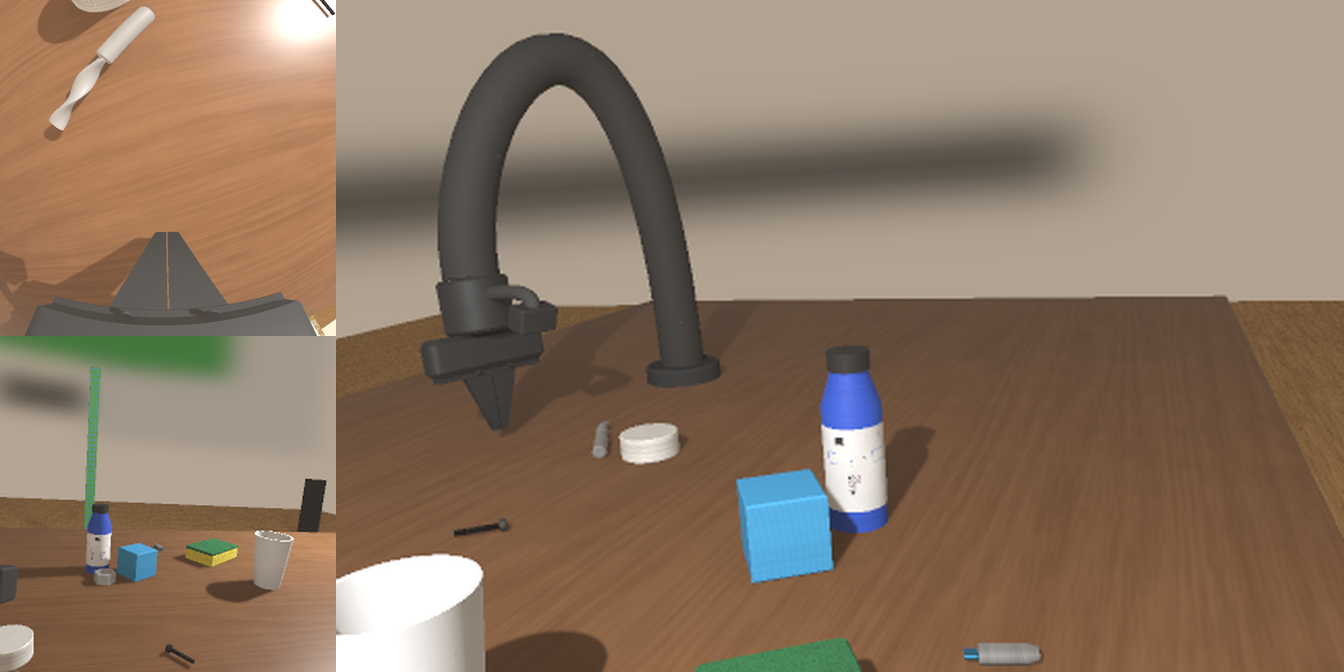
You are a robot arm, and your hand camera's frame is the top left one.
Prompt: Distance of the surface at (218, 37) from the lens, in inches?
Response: 3.8 in

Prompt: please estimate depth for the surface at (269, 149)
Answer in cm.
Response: 11.8 cm

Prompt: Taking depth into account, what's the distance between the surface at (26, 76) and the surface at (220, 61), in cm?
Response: 13.4 cm

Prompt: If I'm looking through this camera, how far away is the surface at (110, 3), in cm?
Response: 8.0 cm

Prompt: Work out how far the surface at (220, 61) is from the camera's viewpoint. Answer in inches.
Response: 4.0 in

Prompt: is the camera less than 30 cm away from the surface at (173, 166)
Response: yes

